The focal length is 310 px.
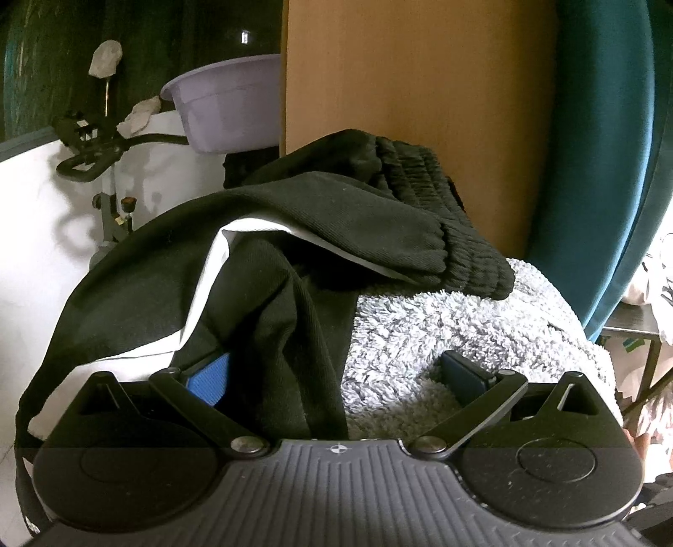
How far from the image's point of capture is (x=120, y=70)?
92.2cm

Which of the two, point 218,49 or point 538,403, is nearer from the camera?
point 538,403

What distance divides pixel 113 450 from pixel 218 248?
89 millimetres

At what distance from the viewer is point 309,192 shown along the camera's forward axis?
0.139 metres

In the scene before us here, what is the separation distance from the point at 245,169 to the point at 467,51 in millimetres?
525

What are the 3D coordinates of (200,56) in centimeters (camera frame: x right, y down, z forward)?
(-59.5, -96.4, 101.9)

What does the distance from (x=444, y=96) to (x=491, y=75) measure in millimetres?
55

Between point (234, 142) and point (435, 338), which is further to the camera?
point (234, 142)

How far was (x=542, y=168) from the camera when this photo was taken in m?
0.255

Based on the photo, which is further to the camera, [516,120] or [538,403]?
[516,120]

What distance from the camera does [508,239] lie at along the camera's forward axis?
0.305 meters

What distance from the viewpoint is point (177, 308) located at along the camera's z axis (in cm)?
11.6

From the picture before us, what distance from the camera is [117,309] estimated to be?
0.111 m

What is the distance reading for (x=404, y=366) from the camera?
128mm

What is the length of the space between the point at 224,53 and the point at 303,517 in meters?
1.483

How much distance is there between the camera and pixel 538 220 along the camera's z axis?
0.873ft

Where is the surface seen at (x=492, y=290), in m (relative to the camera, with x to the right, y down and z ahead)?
(0.085, 0.007, 0.155)

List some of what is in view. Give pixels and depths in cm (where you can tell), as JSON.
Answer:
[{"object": "black sweatshirt", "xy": [294, 236], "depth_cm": 13.8}, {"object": "wooden panel", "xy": [420, 104], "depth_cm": 26.7}, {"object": "teal curtain", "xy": [601, 126]}]
